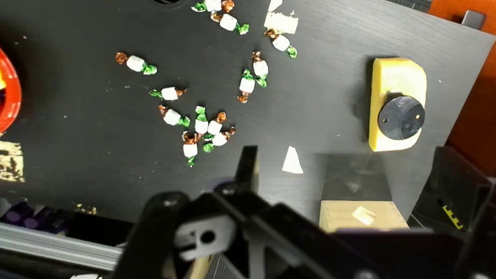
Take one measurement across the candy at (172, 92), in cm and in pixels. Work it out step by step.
Physical size ≈ 5.4 cm
Opposite edges: (152, 96), (185, 91)
Size in the image = √((185 − 152)² + (96 − 91)²) = 33 px
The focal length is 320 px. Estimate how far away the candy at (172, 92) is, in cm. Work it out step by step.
Depth = focal length × physical size / size in the image = 320 × 5.4 / 33 = 52.4 cm
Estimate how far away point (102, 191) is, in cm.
58.1
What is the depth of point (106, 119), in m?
0.536
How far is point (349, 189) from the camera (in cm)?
61.6
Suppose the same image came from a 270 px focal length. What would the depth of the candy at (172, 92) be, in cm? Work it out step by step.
Depth = focal length × physical size / size in the image = 270 × 5.4 / 33 = 44.2 cm
